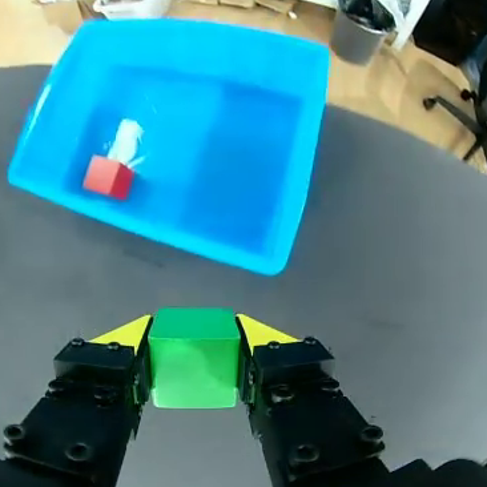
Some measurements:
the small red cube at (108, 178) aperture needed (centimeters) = 3
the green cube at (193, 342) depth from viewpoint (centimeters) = 10
